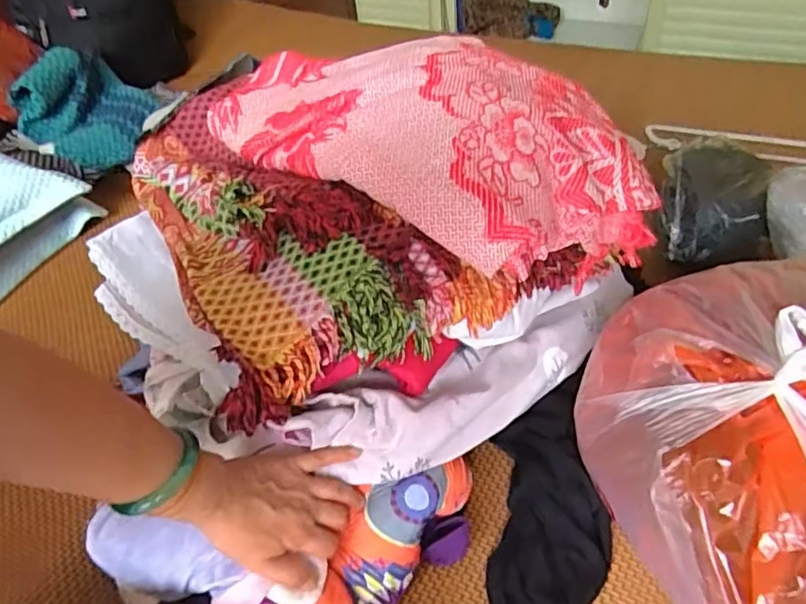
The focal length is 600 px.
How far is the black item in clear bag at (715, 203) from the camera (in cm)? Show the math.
Endpoints: (714, 138), (714, 265)
True size ≈ 17.8 cm
Apparent size = 265 - 138 = 127 px
Depth = focal length * true size / apparent size = 600 * 17.8 / 127 = 84.1 cm
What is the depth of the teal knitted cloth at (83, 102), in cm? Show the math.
Endpoints: (14, 81), (135, 147)
True size ≈ 27.5 cm
Apparent size = sqrt((135 - 14)^2 + (147 - 81)^2) = 138 px
Depth = focal length * true size / apparent size = 600 * 27.5 / 138 = 119.6 cm
